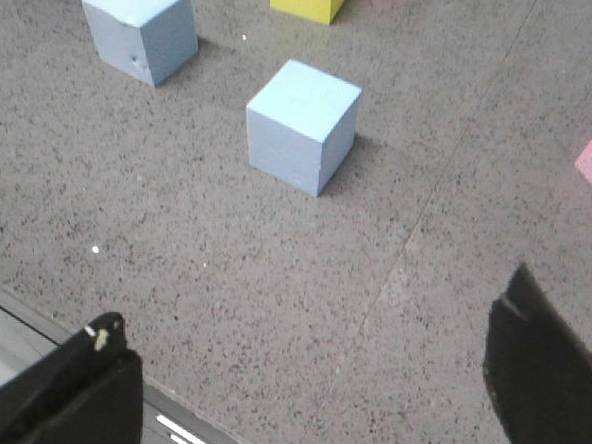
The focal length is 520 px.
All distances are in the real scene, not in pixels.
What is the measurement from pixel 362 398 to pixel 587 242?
19.7 cm

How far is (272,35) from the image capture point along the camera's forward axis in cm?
48.4

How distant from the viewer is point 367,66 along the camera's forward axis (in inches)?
18.32

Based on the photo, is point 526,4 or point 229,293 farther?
point 526,4

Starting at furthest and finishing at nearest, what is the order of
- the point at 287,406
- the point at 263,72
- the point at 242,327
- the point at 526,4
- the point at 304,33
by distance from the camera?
the point at 526,4 → the point at 304,33 → the point at 263,72 → the point at 242,327 → the point at 287,406

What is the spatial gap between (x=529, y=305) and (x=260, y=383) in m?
0.225

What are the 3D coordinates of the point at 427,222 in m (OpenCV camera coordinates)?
(0.094, 0.000, 0.374)

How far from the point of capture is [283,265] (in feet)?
1.150

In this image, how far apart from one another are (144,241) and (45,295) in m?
0.068

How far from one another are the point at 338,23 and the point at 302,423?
0.365 metres

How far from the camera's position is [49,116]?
1.371ft

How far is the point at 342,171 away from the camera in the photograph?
397mm

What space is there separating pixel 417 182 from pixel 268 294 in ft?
0.474

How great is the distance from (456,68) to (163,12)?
257 millimetres

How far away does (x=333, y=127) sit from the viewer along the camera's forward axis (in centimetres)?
33.9

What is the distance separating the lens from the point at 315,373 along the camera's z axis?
1.021 feet

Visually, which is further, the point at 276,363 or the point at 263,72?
the point at 263,72

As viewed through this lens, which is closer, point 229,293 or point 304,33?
point 229,293

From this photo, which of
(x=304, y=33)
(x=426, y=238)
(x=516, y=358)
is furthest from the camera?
(x=304, y=33)

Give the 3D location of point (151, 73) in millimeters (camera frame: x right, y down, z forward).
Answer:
(-119, -122, 428)

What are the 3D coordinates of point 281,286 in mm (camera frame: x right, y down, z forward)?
(-10, 42, 342)

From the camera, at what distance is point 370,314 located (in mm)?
333

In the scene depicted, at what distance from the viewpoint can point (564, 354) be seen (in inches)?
3.51
